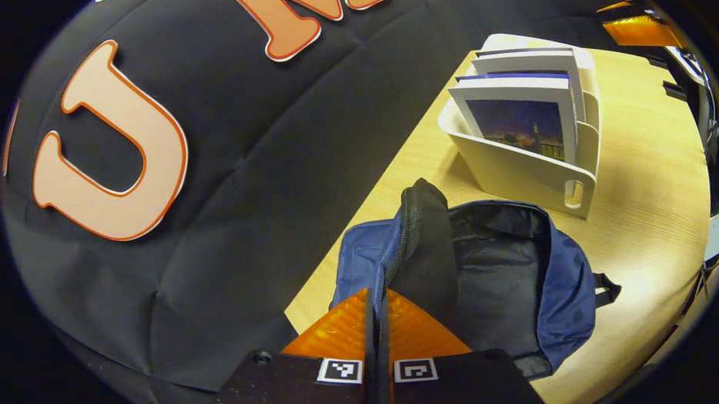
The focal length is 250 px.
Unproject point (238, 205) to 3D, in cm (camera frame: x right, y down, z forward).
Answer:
(-21.2, 0.9, 39.3)

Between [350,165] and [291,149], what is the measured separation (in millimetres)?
153

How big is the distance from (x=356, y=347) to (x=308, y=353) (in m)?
0.020

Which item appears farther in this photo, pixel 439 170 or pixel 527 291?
pixel 439 170

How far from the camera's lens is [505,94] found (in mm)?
220

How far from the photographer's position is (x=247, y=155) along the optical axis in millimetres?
365

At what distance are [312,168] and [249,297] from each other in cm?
36.0

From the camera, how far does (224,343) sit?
1.417 feet

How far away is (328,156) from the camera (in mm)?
482

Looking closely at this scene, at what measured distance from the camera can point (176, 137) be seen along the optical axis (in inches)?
10.68

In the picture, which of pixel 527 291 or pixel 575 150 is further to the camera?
pixel 527 291

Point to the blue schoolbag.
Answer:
(568,287)

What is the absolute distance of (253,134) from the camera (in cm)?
35.6

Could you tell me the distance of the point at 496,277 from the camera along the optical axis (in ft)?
0.967

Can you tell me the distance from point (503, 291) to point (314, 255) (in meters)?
0.424

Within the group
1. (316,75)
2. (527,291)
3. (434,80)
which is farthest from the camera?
(434,80)

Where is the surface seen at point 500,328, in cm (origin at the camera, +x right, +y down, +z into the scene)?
(18.6, 19.6, 24.7)

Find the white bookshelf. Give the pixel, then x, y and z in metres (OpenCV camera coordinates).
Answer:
(530, 172), at (0.232, -0.043, 0.272)

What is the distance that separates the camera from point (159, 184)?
0.910 ft

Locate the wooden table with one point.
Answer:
[645,218]
